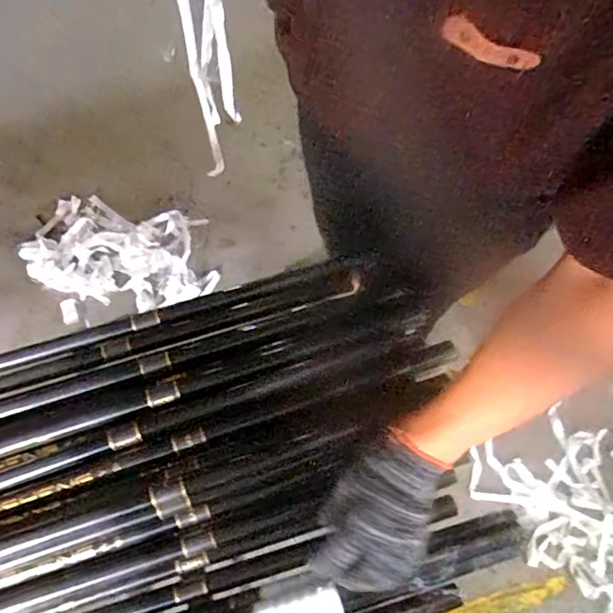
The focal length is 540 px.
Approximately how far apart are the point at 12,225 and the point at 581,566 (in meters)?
1.530

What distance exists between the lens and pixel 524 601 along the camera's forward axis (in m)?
1.062

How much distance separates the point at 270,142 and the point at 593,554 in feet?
3.919

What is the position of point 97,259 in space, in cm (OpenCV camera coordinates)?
(-50.9, -11.1, 128.2)

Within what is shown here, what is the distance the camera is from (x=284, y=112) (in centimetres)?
143.3

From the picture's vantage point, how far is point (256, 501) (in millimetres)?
530

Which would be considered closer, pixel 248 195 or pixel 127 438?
pixel 127 438

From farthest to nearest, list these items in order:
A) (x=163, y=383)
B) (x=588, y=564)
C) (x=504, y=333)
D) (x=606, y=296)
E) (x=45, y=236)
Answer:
1. (x=45, y=236)
2. (x=588, y=564)
3. (x=163, y=383)
4. (x=504, y=333)
5. (x=606, y=296)

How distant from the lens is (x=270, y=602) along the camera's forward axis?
1.621 ft

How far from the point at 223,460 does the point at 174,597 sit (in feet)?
0.494

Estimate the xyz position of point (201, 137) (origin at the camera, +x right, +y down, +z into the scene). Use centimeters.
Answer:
(-28.2, -43.2, 145.3)

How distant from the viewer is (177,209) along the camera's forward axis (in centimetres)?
137.6

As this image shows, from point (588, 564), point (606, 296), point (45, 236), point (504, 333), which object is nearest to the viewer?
point (606, 296)

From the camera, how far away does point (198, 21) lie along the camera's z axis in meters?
0.760

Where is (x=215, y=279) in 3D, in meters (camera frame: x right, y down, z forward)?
(-0.227, -0.061, 1.317)

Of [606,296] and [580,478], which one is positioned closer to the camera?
[606,296]

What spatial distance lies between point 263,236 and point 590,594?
104.5 centimetres

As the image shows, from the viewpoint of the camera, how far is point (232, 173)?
1418 millimetres

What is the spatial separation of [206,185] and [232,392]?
949 millimetres

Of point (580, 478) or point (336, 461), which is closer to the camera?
point (336, 461)

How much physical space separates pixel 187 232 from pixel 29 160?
510mm

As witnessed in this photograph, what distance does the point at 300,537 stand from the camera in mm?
526

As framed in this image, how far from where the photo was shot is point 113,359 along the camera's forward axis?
24.06 inches
